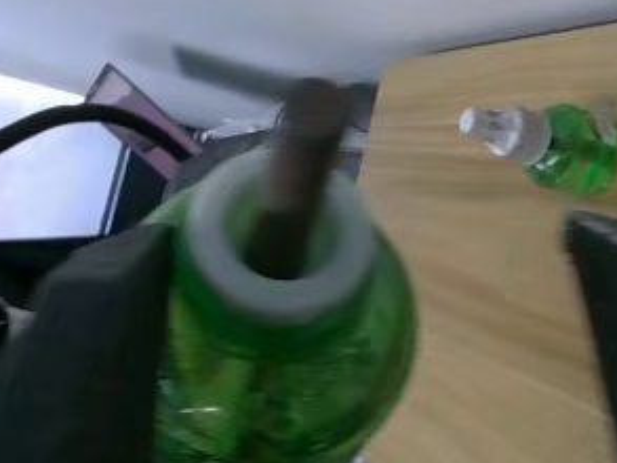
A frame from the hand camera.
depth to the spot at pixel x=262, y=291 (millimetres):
97
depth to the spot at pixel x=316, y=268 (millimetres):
98
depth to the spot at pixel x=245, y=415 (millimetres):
107
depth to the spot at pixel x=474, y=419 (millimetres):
476
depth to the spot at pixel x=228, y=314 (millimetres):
97
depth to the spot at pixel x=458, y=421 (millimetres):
491
